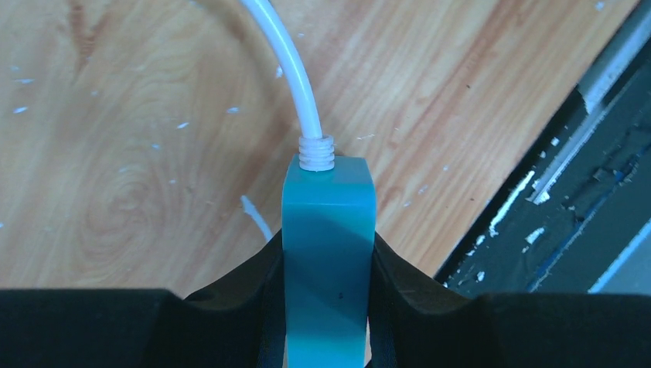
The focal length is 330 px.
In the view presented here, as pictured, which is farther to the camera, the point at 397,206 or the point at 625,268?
the point at 625,268

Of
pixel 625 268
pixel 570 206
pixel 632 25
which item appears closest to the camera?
pixel 632 25

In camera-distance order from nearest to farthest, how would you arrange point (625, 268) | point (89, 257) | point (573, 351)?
point (573, 351), point (89, 257), point (625, 268)

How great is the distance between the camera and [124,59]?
124 millimetres

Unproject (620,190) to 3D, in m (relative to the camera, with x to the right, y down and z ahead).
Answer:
(0.190, 0.004, 0.210)

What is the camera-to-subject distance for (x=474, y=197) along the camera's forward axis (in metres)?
0.19

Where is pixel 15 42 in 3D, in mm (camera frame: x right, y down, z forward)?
(-106, -48, 115)

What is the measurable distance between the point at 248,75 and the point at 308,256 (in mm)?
77

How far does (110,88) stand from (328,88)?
0.09m

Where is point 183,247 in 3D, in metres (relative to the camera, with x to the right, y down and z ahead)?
(-0.066, 0.030, 0.155)

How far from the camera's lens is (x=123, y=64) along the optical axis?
0.409ft

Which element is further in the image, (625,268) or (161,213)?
(625,268)

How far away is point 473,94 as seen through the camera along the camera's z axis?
164 mm

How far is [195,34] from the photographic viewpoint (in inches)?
5.00

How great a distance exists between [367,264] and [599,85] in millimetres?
179

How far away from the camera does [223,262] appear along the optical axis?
0.535ft

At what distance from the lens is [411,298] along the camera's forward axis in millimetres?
68

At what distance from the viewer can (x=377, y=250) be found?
10.7cm

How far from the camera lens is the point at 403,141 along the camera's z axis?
0.537 feet

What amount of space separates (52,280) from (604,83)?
0.30 meters

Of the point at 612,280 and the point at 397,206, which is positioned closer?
the point at 397,206
